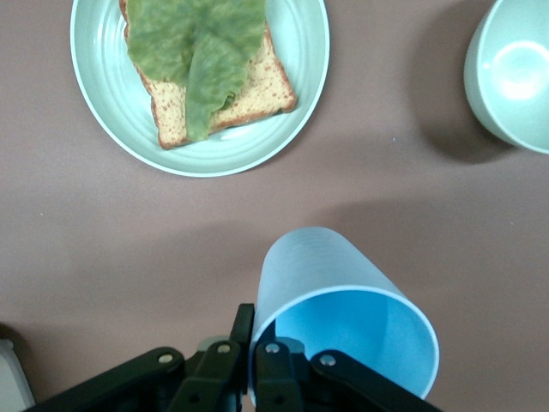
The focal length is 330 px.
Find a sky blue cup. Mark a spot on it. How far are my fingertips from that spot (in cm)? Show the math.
Where the fingertips would meet: pixel (256, 335), depth ≈ 16.4 cm
Sky blue cup: pixel (328, 299), depth ≈ 21.3 cm
Forward = object depth − fingertip depth = 21.3 − 16.4 = 4.9 cm
Right of the fingertips ≈ 4.3 cm
Down from the fingertips ≈ -0.4 cm
Total distance = √(forward² + right² + down²) = √(4.9² + 4.3² + (-0.4)²) = 6.5 cm
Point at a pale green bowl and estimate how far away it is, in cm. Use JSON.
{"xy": [506, 76], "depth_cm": 27.4}
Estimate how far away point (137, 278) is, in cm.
31.1
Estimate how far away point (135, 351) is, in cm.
32.4
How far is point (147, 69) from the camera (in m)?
0.247
